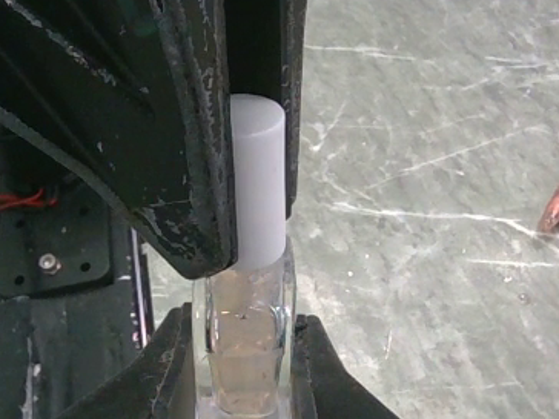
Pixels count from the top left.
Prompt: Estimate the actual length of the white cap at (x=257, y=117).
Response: 3.2 centimetres.

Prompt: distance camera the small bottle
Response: 12.7 centimetres.

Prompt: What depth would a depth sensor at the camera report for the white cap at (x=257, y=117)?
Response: 11.4 centimetres.

